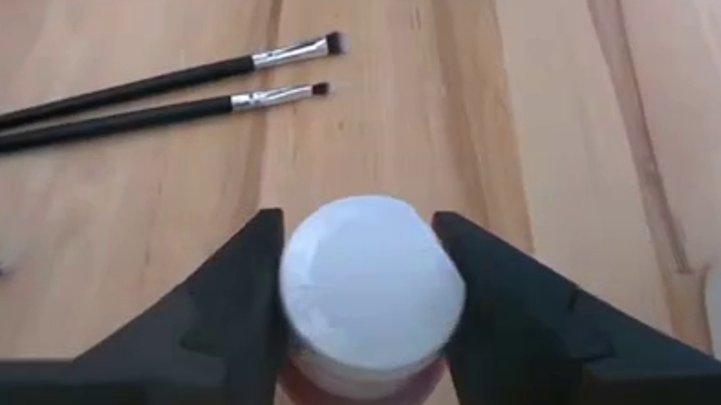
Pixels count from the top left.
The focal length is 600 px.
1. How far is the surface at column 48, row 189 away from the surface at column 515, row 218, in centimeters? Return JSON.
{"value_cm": 15.9}
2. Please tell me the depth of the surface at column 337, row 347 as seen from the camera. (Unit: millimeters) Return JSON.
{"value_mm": 82}
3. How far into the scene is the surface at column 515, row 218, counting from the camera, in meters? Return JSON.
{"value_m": 0.211}
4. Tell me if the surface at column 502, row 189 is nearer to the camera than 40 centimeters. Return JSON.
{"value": true}
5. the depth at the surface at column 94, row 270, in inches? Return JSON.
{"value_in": 7.1}
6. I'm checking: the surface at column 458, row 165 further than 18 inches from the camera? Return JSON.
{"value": false}
